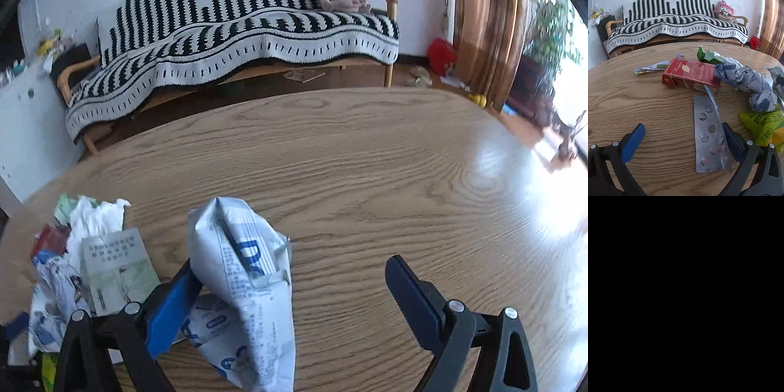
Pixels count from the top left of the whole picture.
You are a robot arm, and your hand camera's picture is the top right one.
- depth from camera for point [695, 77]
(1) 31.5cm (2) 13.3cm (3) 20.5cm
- 2
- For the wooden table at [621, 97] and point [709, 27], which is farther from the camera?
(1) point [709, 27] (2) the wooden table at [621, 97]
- 1
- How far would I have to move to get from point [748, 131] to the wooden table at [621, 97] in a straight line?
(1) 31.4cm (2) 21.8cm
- 2
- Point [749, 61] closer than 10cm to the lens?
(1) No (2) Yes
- 1
